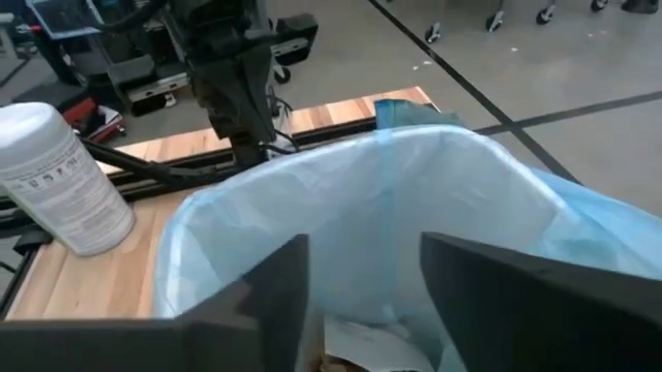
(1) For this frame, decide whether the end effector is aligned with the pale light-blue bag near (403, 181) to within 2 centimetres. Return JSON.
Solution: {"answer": false}
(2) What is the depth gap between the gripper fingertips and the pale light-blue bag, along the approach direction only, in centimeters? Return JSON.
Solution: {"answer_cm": 11}
